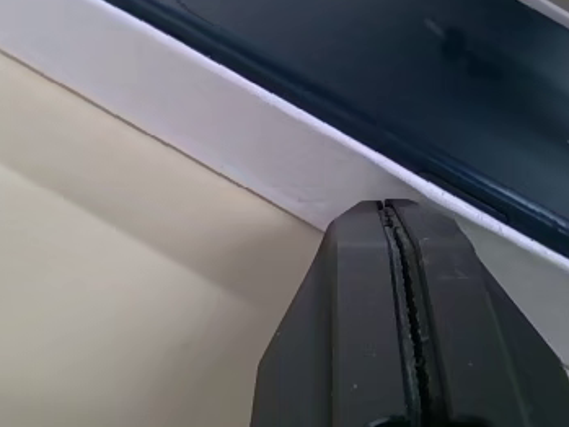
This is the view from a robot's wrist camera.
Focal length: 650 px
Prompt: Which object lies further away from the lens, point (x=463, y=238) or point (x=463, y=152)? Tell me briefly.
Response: Point (x=463, y=152) is further away.

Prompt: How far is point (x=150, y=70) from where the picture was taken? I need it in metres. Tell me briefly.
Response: About 0.103 m from the camera.

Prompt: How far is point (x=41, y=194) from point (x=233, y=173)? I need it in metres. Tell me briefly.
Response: 0.031 m or so.

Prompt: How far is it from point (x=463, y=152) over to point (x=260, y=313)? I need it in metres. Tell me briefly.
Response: It comes to 0.042 m.

